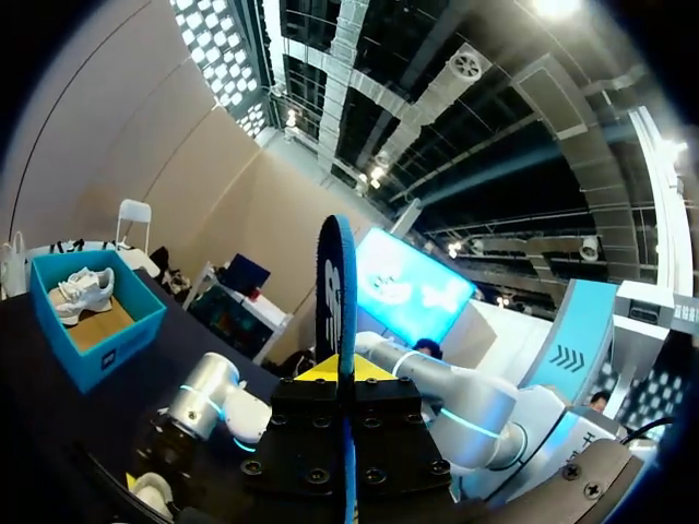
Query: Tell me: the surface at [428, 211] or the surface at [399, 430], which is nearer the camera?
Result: The surface at [399, 430], by the look of it.
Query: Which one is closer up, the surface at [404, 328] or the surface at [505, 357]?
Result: The surface at [404, 328], by the look of it.
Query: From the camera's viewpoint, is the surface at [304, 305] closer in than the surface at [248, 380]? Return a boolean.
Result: False
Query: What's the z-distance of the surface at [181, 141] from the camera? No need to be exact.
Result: Around 1.5 metres.
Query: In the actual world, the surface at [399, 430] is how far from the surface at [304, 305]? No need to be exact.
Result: It's about 2.2 metres.
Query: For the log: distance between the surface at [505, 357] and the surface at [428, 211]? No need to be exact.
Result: 5.2 metres
